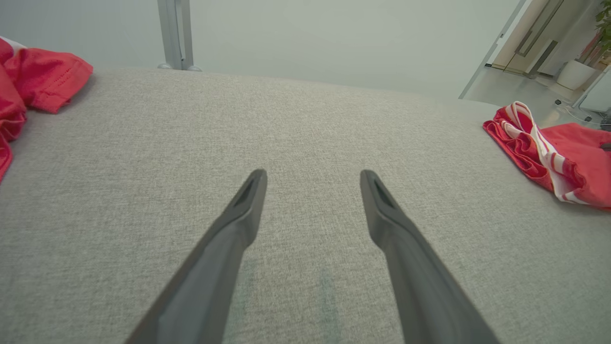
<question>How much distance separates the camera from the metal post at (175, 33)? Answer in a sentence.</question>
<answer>It's about 52.8 cm away.</answer>
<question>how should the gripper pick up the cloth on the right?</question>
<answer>pinch a raised fold and lift gently</answer>
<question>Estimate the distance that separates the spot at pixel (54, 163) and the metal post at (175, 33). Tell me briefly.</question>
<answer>~50.2 cm</answer>
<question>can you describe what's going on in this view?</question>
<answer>a gripper with two dark fingers is held open over a mostly empty grey fabric surface. there's crumpled red cloth at the left edge and a red and white bundle of cloth over on the right. behind the surface is a pale panel, with a bit of a room and a plant showing in the top right corner.</answer>
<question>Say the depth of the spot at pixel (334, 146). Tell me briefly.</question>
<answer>Somewhere near 22.5 cm.</answer>
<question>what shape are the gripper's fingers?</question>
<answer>long and tapered with rounded tips</answer>
